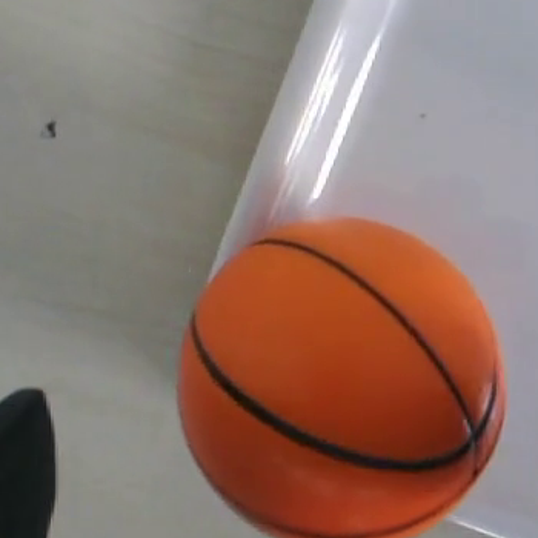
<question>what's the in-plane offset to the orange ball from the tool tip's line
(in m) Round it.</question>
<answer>right: 0.01, up: 0.01</answer>
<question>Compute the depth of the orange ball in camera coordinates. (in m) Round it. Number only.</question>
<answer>0.12</answer>
